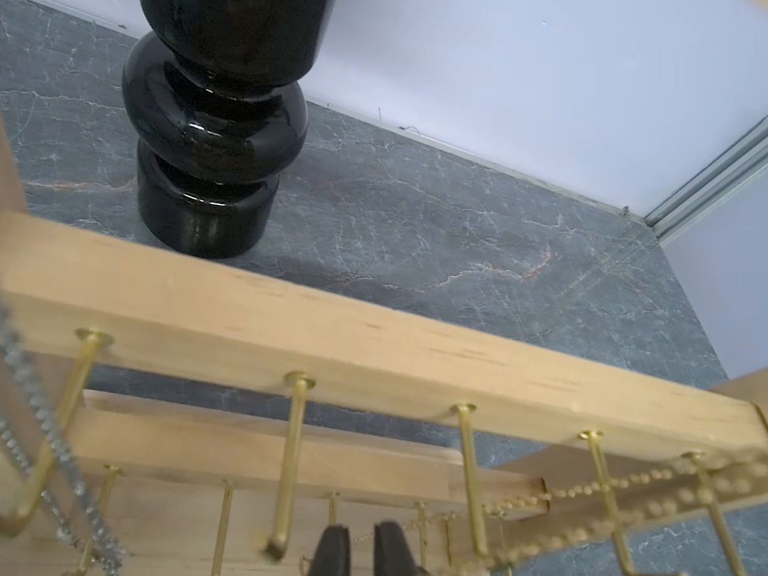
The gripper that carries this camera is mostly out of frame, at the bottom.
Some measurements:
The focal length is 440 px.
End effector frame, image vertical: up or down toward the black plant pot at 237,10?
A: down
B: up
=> B: up
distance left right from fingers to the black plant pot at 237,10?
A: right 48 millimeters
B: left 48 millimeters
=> B: left 48 millimeters
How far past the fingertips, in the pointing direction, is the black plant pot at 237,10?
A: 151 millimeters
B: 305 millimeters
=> A: 151 millimeters
